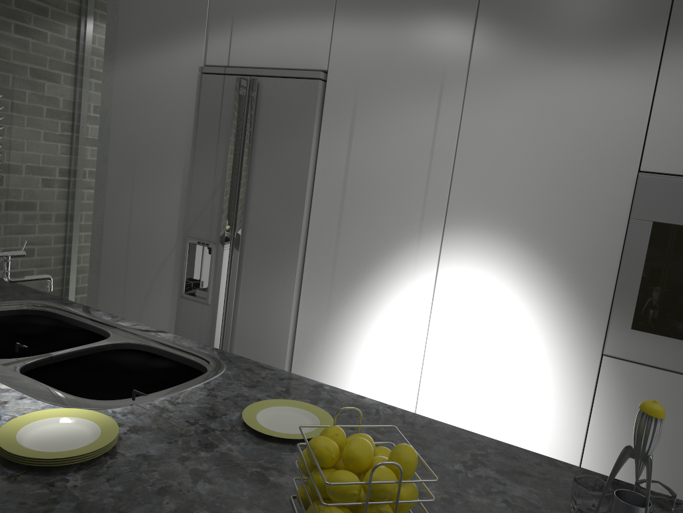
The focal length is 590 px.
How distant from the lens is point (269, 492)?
3.59ft

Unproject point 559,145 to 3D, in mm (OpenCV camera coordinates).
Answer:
(844, -429, 2287)

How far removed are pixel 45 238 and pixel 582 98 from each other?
156 inches

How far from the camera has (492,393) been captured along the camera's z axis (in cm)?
247

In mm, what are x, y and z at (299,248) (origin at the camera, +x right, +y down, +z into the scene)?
(-200, -37, 2841)

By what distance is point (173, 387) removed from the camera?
1510 mm

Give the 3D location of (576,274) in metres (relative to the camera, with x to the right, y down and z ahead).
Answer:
(0.91, 0.07, 2.29)

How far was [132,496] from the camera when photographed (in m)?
1.02

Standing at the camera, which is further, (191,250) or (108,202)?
(108,202)

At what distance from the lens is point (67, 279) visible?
4731mm

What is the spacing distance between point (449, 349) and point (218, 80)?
1.76m

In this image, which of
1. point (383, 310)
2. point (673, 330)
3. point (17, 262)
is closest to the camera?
point (673, 330)

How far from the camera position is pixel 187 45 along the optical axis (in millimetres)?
3146

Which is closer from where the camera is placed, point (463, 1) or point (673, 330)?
point (673, 330)

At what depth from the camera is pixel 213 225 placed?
3088 millimetres

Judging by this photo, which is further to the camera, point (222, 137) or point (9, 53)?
point (9, 53)

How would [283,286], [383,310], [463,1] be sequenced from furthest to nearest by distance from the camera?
[283,286] > [383,310] > [463,1]

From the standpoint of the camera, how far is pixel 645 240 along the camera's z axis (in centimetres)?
216

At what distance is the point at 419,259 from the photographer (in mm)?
2593

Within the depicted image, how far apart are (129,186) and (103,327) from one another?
164 centimetres

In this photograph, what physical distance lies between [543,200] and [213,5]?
1.94m

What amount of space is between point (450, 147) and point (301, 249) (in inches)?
33.8

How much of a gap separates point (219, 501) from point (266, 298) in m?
1.93
